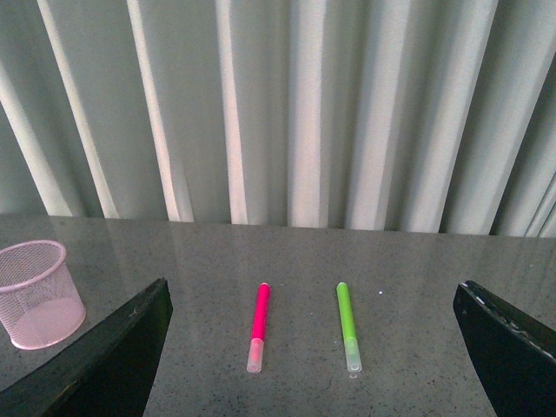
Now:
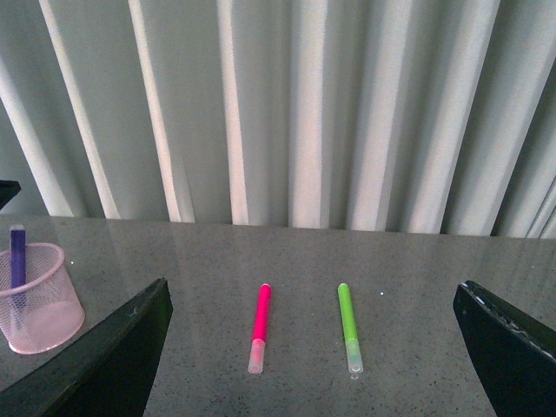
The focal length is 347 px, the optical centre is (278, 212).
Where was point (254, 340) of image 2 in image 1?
[253, 340]
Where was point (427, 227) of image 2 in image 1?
[426, 226]
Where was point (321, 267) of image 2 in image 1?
[320, 266]
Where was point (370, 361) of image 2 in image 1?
[369, 360]
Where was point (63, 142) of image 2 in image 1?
[62, 141]
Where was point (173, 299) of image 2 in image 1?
[172, 298]
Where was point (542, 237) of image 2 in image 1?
[541, 236]
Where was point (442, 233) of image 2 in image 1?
[441, 232]
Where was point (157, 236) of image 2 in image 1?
[156, 236]
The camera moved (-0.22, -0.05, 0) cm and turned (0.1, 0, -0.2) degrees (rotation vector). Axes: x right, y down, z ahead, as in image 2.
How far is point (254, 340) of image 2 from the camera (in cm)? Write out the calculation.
Match in image 1: (253, 340)
Lens distortion: small
Without the rotation = (253, 340) rotated by (-0.1, 0, 0.2) degrees = (253, 341)
Parallax in x = 253 − 254 = -1 px, too small to triangulate
Estimated depth ≈ 40.3 cm
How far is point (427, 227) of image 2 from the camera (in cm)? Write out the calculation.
Match in image 1: (426, 226)
Lens distortion: small
Without the rotation = (426, 226) rotated by (-0.1, 0, 0.2) degrees = (426, 227)
Parallax in x = 426 − 427 = -1 px, too small to triangulate
Estimated depth ≈ 62.7 cm
